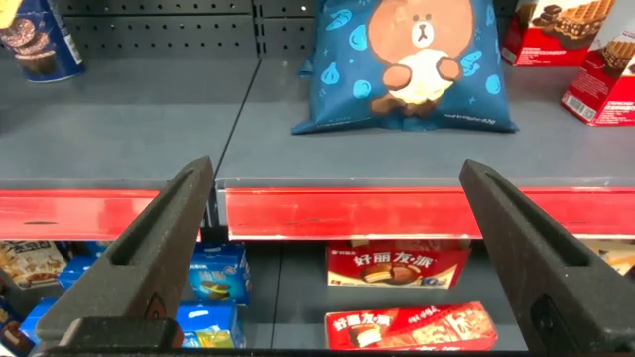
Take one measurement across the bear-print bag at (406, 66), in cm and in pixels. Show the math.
Physical size ≈ 16.6 cm
Edges: (312, 66), (500, 66)
Size in the image = 500 − 312 = 188 px
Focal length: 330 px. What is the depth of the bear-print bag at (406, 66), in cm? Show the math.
Depth = focal length × physical size ÷ size in the image = 330 × 16.6 ÷ 188 = 29.1 cm
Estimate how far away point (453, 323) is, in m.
0.485
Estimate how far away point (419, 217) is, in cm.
25.7
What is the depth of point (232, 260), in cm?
55.4
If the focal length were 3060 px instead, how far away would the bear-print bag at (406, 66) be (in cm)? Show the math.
Depth = focal length × physical size ÷ size in the image = 3060 × 16.6 ÷ 188 = 270.2 cm
